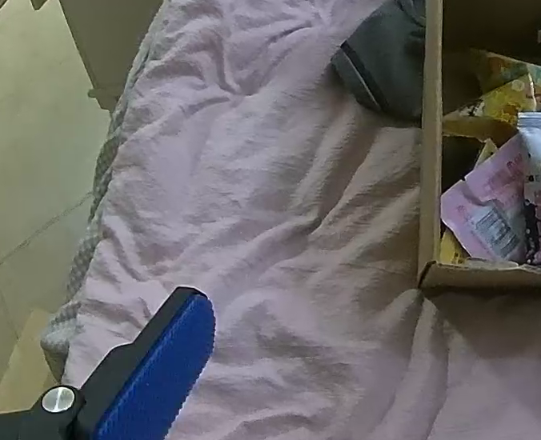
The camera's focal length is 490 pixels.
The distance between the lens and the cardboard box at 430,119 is 23.1 centimetres.
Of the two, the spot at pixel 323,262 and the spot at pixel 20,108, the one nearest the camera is the spot at pixel 323,262.
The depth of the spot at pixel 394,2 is 40.4 centimetres.
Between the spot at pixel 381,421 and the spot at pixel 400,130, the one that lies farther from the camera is the spot at pixel 400,130.
